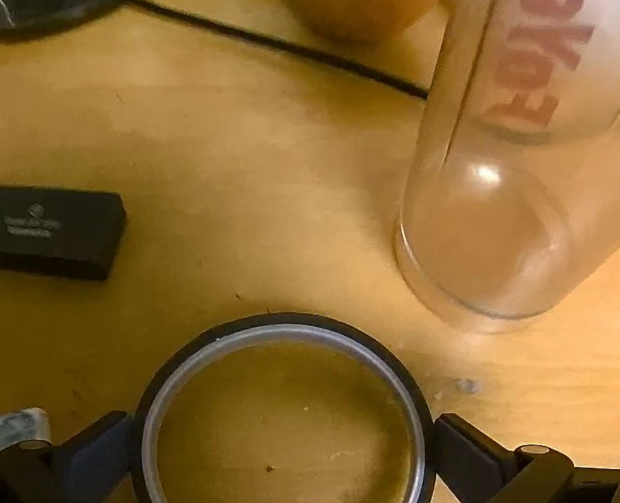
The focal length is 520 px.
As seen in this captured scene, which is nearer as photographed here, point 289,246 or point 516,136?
point 516,136

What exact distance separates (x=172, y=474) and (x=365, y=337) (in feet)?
0.259

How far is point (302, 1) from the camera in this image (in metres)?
0.251

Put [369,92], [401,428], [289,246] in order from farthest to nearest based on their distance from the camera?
[369,92], [289,246], [401,428]

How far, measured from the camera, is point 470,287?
0.169m

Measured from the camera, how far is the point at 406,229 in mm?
187

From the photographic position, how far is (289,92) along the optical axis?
244 millimetres

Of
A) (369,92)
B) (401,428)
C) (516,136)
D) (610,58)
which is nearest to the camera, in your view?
(610,58)

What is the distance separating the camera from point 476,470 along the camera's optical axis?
0.107 meters

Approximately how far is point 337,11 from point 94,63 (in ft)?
0.424

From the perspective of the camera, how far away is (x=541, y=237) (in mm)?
138

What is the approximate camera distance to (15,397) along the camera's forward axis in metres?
0.166

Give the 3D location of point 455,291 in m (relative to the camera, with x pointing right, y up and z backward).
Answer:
(0.049, -0.013, -0.175)

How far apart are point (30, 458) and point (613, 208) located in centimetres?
14.3

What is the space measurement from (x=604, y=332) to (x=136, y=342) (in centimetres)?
18.2

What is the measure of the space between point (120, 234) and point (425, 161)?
117mm

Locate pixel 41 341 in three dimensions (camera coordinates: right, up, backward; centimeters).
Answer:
(-10.0, -3.2, -17.8)

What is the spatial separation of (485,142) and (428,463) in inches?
3.27

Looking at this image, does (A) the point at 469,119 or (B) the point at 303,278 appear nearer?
(A) the point at 469,119

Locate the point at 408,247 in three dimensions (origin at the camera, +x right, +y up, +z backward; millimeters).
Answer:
(35, 2, -188)

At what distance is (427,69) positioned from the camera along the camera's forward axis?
25.8 cm

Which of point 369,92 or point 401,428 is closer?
point 401,428

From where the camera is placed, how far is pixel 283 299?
0.191 metres
